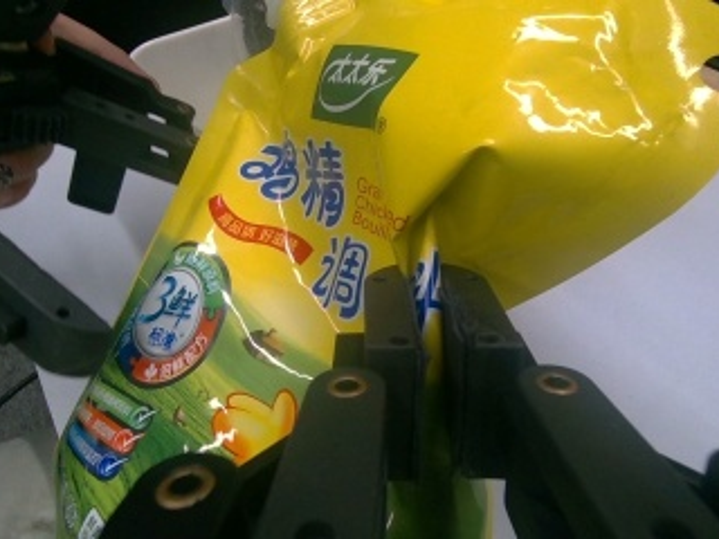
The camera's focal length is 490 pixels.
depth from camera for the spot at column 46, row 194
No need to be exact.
The range from the camera to the spot at column 46, row 194 is 35 cm.
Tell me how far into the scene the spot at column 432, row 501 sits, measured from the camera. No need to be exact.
In camera coordinates, the spot at column 432, row 501 has a depth of 8 cm.
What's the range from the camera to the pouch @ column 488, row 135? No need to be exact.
The depth of the pouch @ column 488, row 135 is 7 cm.
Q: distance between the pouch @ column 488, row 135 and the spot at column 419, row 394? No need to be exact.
The real-world distance between the pouch @ column 488, row 135 and the spot at column 419, row 394 is approximately 4 cm.
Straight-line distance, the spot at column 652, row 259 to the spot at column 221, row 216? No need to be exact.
Taking depth into account, the spot at column 652, row 259 and the spot at column 221, row 216 are 27 cm apart.
